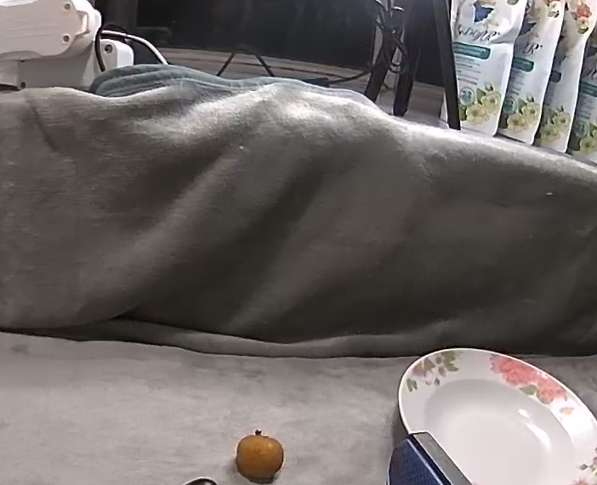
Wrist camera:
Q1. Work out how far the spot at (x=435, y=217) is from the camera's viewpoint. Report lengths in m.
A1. In camera coordinates, the spot at (x=435, y=217) has a depth of 0.421m.

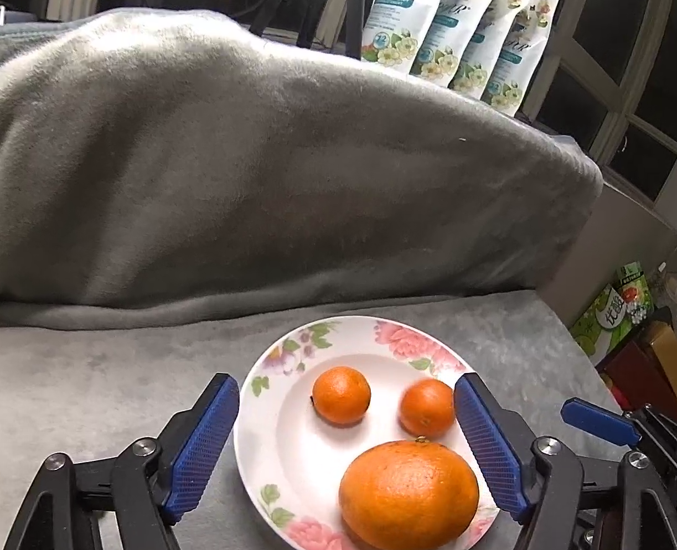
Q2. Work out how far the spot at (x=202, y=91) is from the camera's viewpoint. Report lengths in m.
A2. In camera coordinates, the spot at (x=202, y=91) has a depth of 0.154m.

